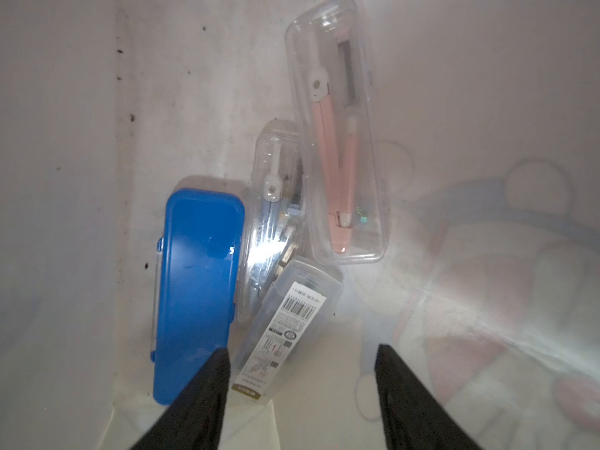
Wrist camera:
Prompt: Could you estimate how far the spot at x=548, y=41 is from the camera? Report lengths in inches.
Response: 4.9 inches

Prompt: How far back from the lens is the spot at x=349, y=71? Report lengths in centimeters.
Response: 14.9 centimeters

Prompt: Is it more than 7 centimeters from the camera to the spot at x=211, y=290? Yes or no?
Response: yes

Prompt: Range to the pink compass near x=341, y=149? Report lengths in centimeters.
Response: 15.9 centimeters

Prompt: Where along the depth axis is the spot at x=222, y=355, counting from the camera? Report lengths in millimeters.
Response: 91 millimeters

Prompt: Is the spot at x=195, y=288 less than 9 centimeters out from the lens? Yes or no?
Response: no

